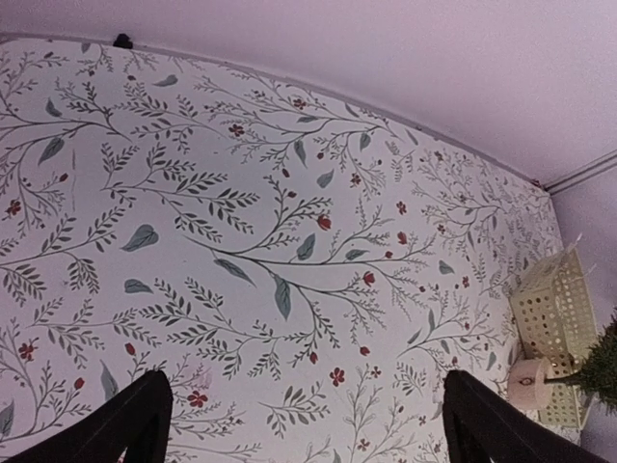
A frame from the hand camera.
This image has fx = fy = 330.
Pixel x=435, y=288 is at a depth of thirty-seven centimetres.
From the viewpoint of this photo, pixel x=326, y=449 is twenty-five centimetres away.
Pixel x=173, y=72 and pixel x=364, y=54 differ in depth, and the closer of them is pixel x=173, y=72.
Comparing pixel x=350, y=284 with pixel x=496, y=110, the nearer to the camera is pixel x=350, y=284.
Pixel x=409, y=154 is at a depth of forty-three centimetres.
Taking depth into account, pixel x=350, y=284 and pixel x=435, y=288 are thirteen centimetres apart.
